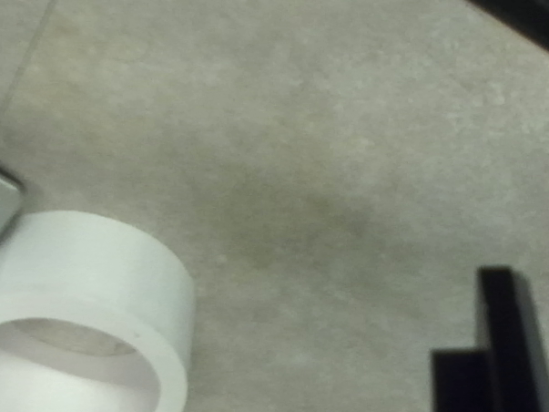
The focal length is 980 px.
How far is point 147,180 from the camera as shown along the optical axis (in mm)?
289

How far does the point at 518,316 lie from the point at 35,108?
0.184 meters

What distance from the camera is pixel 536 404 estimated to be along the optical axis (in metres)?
0.109

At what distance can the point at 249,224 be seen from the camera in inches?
11.67

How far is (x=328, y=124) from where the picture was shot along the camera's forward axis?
27.9cm

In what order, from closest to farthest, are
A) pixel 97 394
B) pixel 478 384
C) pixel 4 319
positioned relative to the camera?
pixel 478 384 < pixel 4 319 < pixel 97 394

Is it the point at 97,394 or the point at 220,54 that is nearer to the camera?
the point at 220,54

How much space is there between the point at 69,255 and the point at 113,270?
0.47 inches

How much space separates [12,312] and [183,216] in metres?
0.055

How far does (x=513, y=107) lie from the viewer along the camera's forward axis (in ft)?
0.898

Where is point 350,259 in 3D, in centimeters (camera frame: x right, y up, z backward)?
(2.4, -1.6, -30.2)

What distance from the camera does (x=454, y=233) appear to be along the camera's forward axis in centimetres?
29.7

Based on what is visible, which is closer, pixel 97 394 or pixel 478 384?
pixel 478 384

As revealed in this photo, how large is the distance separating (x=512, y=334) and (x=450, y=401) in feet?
0.039

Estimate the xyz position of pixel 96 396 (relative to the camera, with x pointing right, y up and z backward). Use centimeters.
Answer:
(-5.1, -5.6, -29.7)

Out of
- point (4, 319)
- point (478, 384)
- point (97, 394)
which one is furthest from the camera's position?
point (97, 394)

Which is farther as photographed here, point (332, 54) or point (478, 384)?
point (332, 54)

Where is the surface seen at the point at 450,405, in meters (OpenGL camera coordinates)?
(0.022, -0.025, -0.123)

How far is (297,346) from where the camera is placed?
0.320 meters

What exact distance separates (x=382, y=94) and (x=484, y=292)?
14.7 centimetres

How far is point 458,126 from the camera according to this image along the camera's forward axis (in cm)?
27.8

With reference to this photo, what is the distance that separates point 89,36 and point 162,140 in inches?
1.31

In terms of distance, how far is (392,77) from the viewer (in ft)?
0.888
